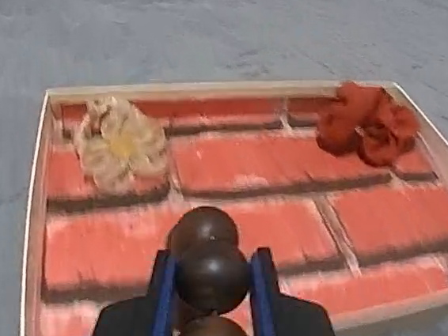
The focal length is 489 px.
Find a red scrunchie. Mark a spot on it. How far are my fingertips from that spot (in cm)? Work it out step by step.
Where the fingertips would meet: pixel (209, 261), depth ≈ 13.1 cm
Red scrunchie: pixel (368, 135), depth ≈ 39.9 cm
Forward = object depth - fingertip depth = 39.9 - 13.1 = 26.8 cm
Right of the fingertips ≈ 13.4 cm
Down from the fingertips ≈ -3.4 cm
Straight-line distance = √(forward² + right² + down²) = √(26.8² + 13.4² + (-3.4)²) = 30.2 cm
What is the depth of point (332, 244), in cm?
33.2
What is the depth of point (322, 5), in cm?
69.3
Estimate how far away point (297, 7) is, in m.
0.676
